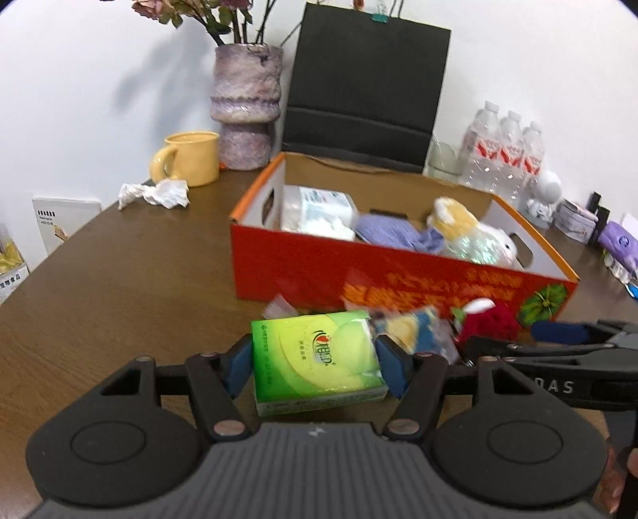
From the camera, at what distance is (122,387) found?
0.07m

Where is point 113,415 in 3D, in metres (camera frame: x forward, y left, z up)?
(0.053, 0.050, -0.036)

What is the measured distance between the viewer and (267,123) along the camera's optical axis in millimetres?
506

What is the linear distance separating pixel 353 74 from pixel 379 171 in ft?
0.62

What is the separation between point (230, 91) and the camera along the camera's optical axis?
430mm

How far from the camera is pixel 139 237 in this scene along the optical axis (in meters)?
0.31

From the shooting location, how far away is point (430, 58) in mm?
380

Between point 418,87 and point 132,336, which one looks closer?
point 132,336

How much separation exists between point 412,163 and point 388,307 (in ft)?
1.14

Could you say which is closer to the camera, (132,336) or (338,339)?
(338,339)

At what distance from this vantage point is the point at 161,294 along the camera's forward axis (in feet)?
0.78

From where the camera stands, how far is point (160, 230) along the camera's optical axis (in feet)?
1.06

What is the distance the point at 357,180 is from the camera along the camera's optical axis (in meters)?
0.41

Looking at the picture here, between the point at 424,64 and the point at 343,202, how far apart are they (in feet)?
1.00

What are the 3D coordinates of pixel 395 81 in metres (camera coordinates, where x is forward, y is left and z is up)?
(0.414, -0.130, 0.309)

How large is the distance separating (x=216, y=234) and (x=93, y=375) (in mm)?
210

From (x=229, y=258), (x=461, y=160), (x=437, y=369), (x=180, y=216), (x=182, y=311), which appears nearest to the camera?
(x=437, y=369)

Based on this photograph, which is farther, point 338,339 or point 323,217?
point 323,217

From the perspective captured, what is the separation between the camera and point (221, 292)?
0.25 metres

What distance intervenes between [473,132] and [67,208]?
1.17m

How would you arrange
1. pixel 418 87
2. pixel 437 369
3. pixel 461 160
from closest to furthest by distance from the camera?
pixel 437 369 < pixel 418 87 < pixel 461 160

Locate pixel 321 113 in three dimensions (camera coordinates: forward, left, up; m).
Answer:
(0.456, -0.007, 0.260)

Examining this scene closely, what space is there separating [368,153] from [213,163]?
0.868 ft
